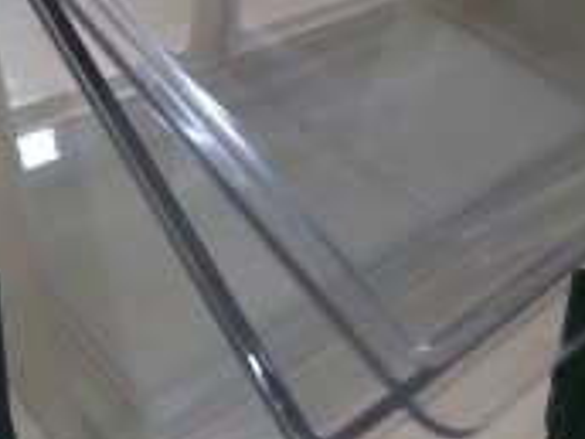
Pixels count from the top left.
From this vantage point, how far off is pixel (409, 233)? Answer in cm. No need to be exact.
About 24 centimetres.
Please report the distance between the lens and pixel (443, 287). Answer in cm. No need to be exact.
Looks like 22 centimetres.
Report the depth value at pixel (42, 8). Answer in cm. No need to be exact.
I'd say 10 centimetres.
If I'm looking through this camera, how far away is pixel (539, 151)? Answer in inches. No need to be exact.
Approximately 11 inches.
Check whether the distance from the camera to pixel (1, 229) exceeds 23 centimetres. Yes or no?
no
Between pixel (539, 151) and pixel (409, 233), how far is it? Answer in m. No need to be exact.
About 0.07 metres apart.
